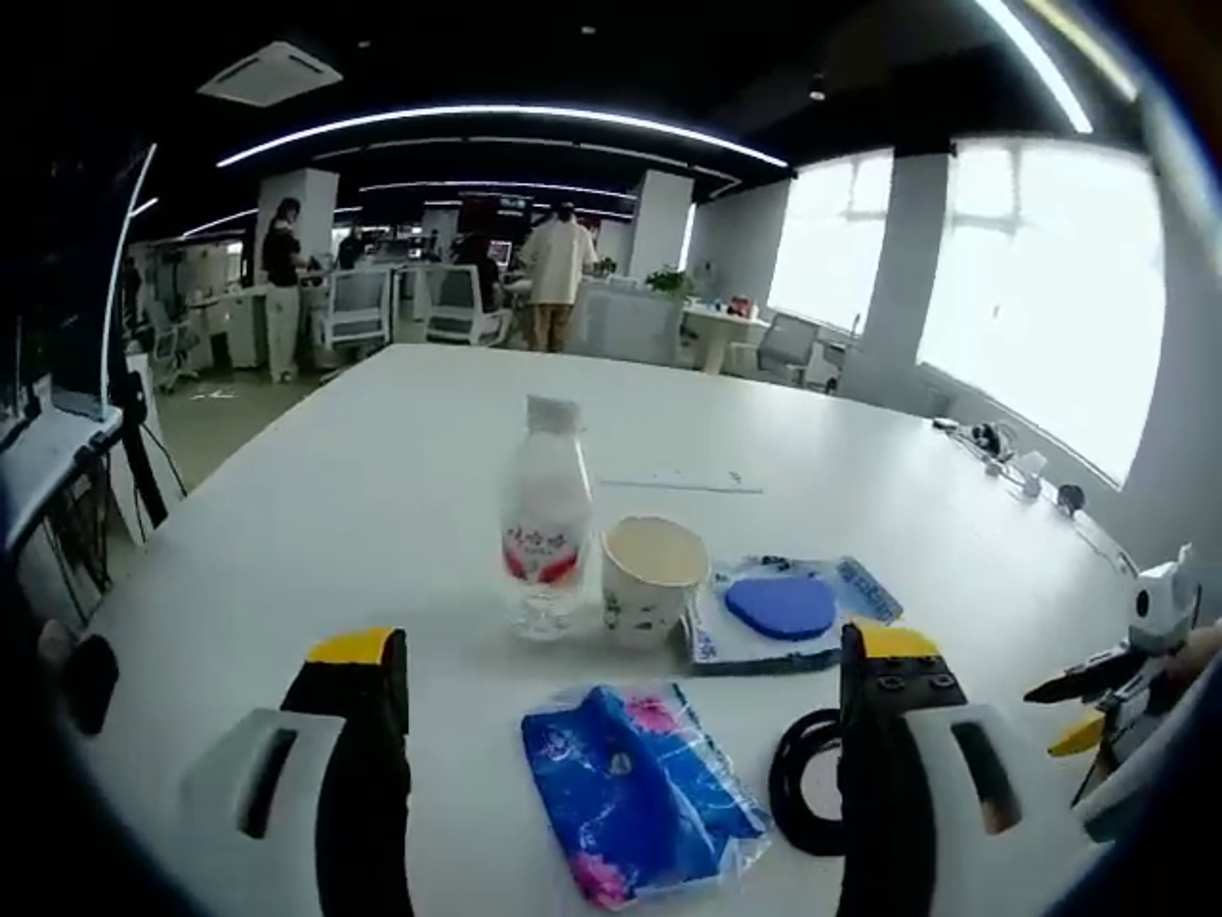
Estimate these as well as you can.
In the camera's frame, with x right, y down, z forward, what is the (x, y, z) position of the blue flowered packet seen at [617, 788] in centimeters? -0.3, 17.8, 16.1
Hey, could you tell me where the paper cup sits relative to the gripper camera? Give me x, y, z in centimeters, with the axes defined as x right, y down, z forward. 2.2, 6.9, 26.3
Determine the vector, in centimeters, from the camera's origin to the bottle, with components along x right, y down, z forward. -4.0, 2.7, 21.2
